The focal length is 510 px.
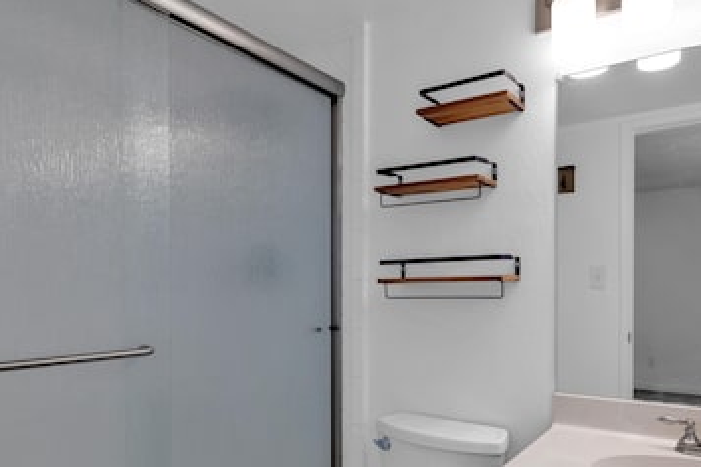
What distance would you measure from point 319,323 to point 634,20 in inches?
55.7

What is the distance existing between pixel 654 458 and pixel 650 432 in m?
0.17

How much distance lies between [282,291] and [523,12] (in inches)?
48.1

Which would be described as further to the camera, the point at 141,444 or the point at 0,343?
the point at 141,444

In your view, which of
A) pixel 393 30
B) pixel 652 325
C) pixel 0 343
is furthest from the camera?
pixel 393 30

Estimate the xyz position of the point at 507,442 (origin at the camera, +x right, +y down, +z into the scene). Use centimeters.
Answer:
(49, 65, 148)

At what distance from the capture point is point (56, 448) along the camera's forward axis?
122cm

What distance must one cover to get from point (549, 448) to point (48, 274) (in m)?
1.31

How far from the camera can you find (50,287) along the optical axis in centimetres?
126

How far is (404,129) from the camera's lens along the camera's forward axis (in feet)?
6.26

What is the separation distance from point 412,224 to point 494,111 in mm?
473

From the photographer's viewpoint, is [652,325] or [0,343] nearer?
[0,343]

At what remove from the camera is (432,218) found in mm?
1795

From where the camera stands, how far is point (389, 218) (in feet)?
6.24

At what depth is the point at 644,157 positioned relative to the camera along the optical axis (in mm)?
1454

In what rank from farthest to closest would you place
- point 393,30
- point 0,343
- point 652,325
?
point 393,30, point 652,325, point 0,343

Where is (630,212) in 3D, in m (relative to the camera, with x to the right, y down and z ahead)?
(0.83, -0.06, 1.45)

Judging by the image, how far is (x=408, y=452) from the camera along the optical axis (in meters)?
1.55

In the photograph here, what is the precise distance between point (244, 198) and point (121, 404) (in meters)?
0.73

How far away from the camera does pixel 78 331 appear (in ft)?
4.25

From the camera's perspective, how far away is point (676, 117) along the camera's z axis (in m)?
1.41

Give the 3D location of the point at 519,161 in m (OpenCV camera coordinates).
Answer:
(0.55, -0.22, 1.63)

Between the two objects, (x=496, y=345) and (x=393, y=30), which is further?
(x=393, y=30)
